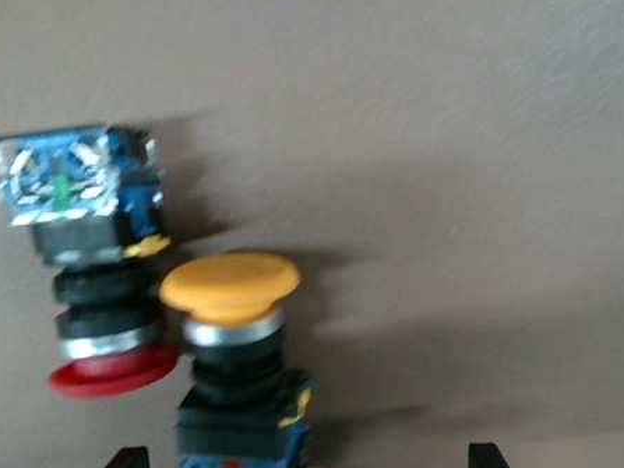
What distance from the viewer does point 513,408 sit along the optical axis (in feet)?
0.56

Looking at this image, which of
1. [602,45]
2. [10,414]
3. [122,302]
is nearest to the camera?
[602,45]

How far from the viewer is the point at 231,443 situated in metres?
0.16

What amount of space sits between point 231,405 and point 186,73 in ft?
0.34

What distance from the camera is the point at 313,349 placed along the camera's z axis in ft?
0.59

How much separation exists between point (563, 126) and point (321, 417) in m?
0.12

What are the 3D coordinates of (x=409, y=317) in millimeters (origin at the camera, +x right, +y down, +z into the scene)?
(32, 27, 172)

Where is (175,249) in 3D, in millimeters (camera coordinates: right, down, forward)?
(-46, 5, 184)

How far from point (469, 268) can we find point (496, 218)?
0.02 metres

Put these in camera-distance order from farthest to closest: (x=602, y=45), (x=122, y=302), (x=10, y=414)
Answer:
(x=10, y=414)
(x=122, y=302)
(x=602, y=45)

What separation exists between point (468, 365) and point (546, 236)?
0.157ft

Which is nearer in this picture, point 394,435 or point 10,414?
point 394,435

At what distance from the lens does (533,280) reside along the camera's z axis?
0.531 feet

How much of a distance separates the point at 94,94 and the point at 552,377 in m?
0.17

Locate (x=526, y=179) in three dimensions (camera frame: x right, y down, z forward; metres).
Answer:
(0.064, -0.016, 0.157)

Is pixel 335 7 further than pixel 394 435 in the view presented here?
No

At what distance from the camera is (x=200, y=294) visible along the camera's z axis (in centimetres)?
15.2

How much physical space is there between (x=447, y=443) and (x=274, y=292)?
3.19 inches

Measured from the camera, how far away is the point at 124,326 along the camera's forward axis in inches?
6.47

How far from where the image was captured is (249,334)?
0.503 ft

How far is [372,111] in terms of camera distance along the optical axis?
0.16 m

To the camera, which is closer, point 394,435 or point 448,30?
point 448,30

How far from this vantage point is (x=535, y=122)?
15.4 cm
